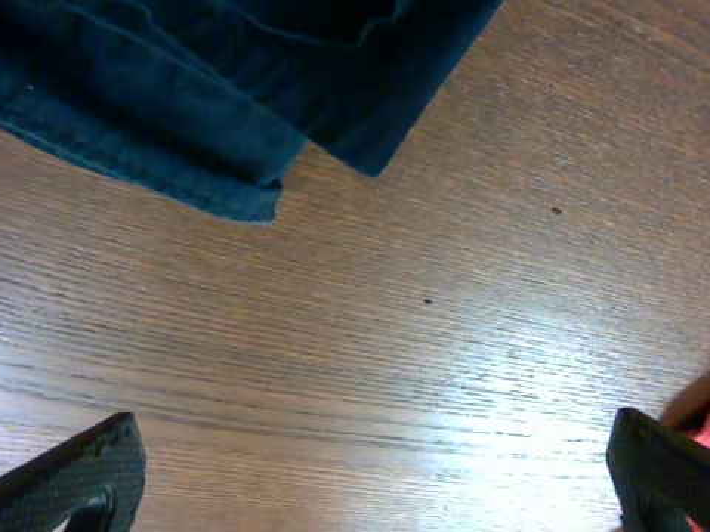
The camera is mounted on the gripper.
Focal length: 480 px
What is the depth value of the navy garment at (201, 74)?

3.9 in.

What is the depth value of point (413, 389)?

7.1 in.

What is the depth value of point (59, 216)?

5.6 in.

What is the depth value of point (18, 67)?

3.8 in.

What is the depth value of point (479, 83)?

5.5 in.

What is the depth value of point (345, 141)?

3.9 in.

